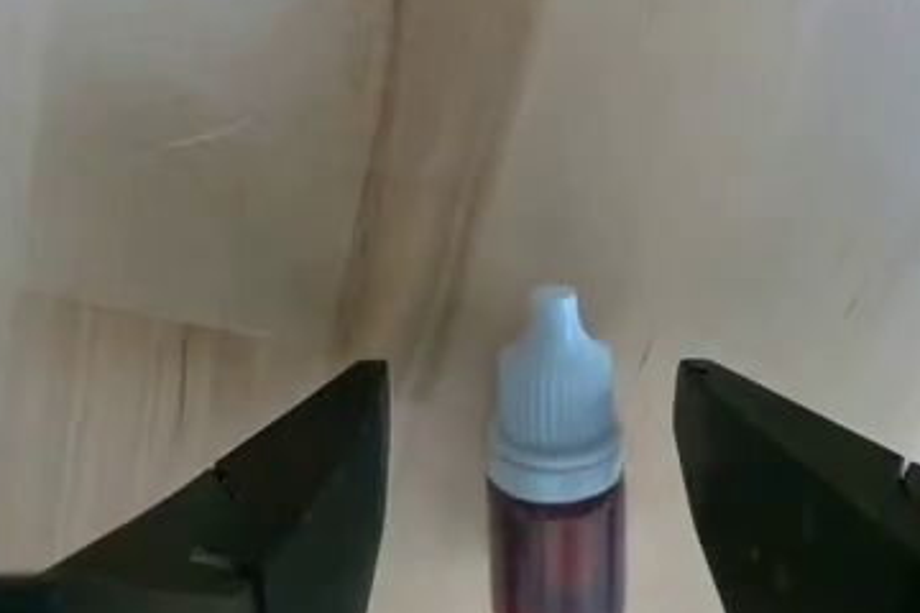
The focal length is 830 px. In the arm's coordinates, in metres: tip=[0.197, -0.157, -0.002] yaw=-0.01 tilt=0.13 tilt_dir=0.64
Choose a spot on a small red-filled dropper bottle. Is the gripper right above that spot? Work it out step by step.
Small red-filled dropper bottle: at (558, 435)
Where the gripper would land: (551, 406)
Gap right in the picture ≈ 0.000 m
Gap up in the picture ≈ -0.001 m
Picture right, in the arm's axes = (cos(yaw), sin(yaw)) = (cos(-0.01), sin(-0.01)) = (1.000, -0.010)
Picture up, in the arm's axes = (-sin(yaw), cos(yaw)) = (0.010, 1.000)
Move = gap right × picture right + gap up × picture up = 0.000 × (1.000, -0.010) + (-0.001) × (0.010, 1.000) = (0.000, -0.001) m
Goal = tip + move = (0.197, -0.157) + (0.000, -0.001) = (0.197, -0.158) m
Length of the move = √(0.000² + (-0.001)²) = 0.001 m
Lined up (within 0.02 m)? 0.001 < 0.02, so yes
